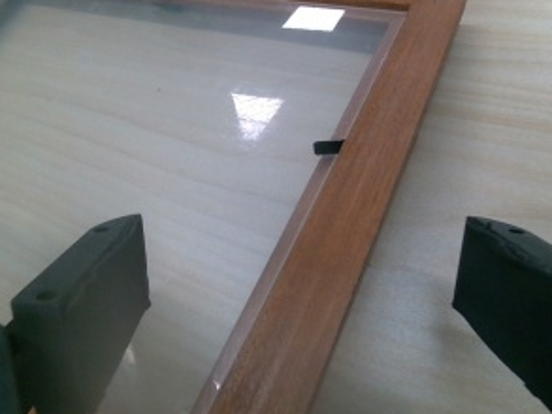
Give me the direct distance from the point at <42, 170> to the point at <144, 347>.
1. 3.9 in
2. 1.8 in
1
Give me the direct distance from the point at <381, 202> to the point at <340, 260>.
0.6 in
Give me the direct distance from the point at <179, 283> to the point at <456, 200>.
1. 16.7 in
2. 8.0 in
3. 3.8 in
3
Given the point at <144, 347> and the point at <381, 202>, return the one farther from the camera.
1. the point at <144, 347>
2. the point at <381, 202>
1
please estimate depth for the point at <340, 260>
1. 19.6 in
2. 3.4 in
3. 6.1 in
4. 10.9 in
2
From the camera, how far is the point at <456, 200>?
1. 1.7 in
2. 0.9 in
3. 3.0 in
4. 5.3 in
4
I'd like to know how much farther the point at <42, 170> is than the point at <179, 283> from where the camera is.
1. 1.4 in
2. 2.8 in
1
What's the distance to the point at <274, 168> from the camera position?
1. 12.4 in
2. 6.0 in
2
